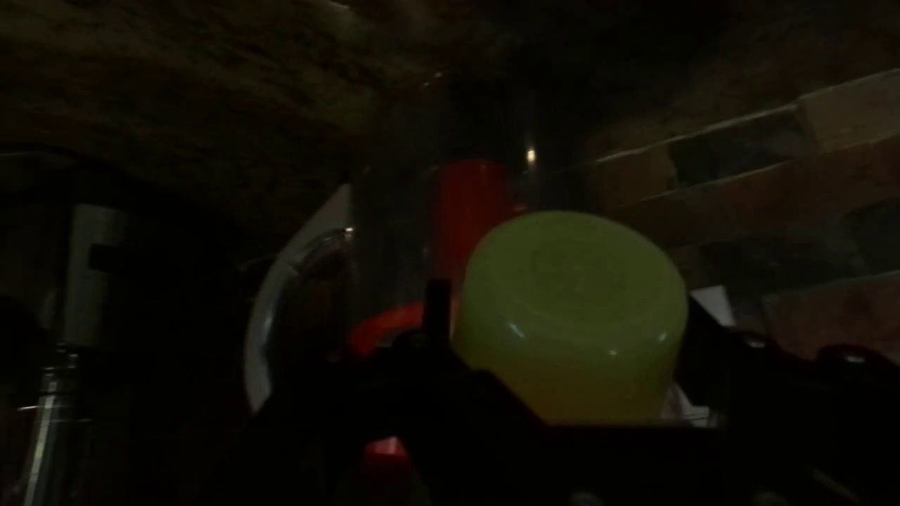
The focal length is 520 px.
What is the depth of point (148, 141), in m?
0.414
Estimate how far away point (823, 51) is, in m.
0.346
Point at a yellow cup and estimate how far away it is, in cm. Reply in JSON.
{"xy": [572, 281], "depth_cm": 12.6}
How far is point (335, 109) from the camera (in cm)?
38.6
